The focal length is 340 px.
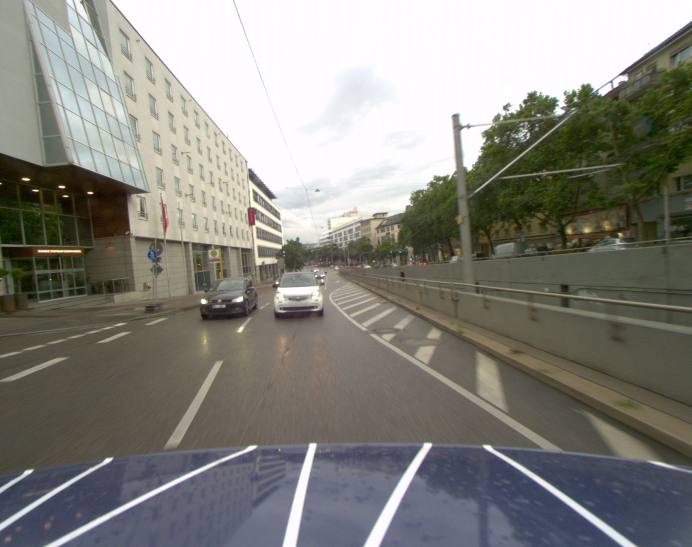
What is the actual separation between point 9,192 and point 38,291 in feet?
19.6

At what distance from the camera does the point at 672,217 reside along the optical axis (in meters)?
34.1

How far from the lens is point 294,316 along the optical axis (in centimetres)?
1096

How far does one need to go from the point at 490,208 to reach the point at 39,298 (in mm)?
45339

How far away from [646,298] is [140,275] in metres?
26.8

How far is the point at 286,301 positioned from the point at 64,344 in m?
6.21

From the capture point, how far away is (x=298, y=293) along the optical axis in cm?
1127

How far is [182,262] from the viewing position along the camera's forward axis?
29.3 m

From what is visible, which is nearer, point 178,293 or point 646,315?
point 646,315

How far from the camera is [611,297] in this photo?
49.4 ft

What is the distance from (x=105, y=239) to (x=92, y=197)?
2826 mm

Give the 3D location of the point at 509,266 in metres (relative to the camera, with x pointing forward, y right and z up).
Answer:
(22.86, 10.18, 0.43)

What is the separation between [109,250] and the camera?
20828mm

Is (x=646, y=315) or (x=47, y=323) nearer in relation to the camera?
(x=47, y=323)

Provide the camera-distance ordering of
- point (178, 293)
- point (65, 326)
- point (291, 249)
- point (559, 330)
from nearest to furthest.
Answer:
1. point (559, 330)
2. point (65, 326)
3. point (178, 293)
4. point (291, 249)

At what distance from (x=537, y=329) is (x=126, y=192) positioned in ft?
77.4

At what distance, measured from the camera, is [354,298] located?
735 inches

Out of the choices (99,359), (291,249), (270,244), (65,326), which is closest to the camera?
(99,359)

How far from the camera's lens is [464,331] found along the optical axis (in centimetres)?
799

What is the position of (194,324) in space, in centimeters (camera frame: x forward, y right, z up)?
(1131, -534, -175)

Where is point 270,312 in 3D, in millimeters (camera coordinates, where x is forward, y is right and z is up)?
(13769, -3221, -1622)

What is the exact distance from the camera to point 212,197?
37.5 metres

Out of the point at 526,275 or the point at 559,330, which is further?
the point at 526,275
